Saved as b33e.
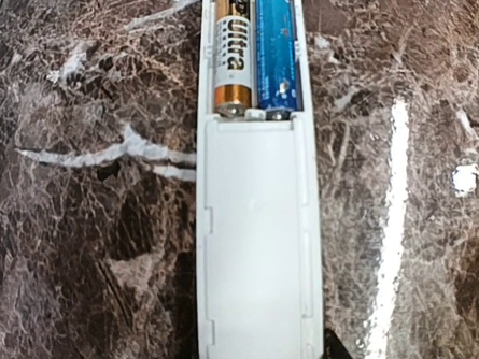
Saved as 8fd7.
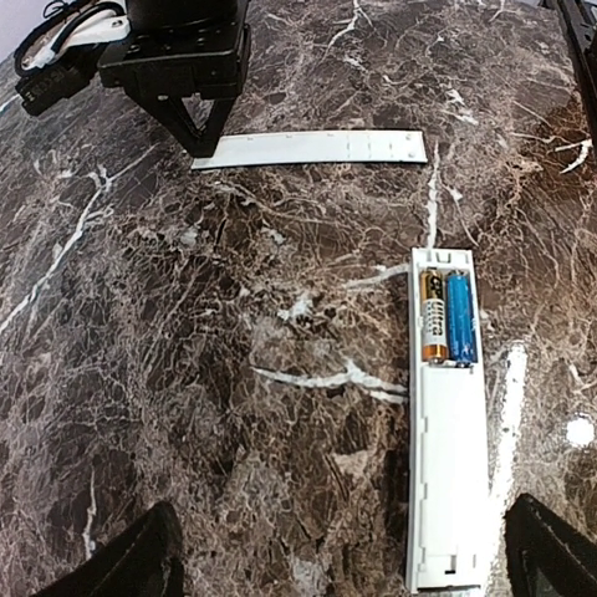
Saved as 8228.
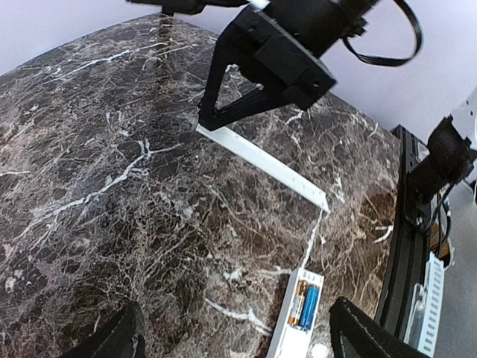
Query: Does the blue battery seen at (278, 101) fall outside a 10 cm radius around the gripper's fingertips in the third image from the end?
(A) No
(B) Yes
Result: (A)
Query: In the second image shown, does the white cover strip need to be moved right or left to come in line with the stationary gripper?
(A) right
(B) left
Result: (A)
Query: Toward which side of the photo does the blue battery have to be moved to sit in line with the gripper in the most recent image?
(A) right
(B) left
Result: (B)
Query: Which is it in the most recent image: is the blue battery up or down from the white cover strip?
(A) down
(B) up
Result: (A)
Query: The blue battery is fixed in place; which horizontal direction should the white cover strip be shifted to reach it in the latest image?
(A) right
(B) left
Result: (A)
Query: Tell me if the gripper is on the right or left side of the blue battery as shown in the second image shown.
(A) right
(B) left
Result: (B)
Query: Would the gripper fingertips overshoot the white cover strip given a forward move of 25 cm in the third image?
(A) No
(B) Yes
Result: (B)
